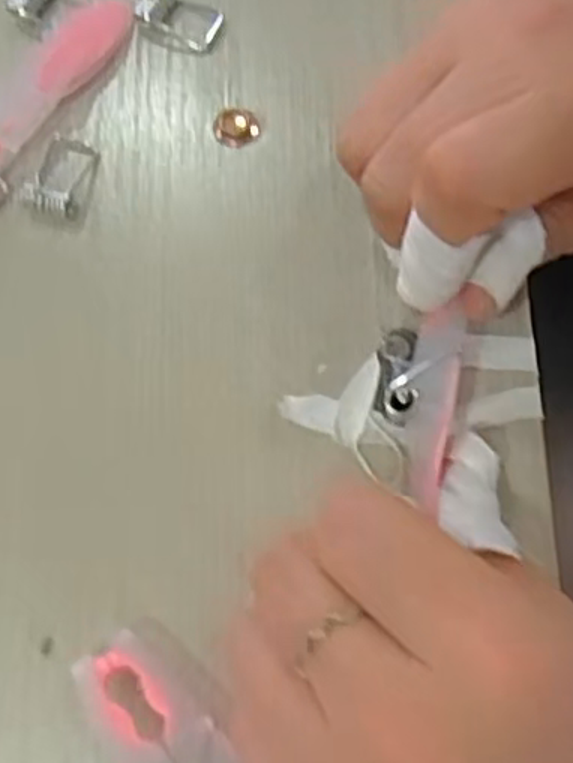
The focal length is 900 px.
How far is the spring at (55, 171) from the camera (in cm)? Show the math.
Edge pixels: (73, 138), (45, 216)
Real size ≈ 2.2 cm
Size in pixels = √((73 − 45)² + (216 − 138)²) = 83 px
Depth = focal length × real size ÷ size in pixels = 900 × 2.2 ÷ 83 = 23.9 cm
